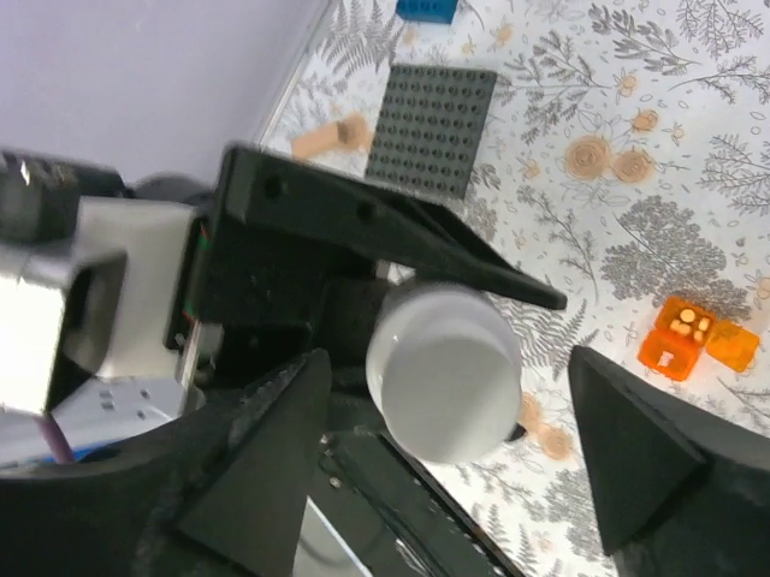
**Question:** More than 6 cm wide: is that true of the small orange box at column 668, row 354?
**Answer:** No

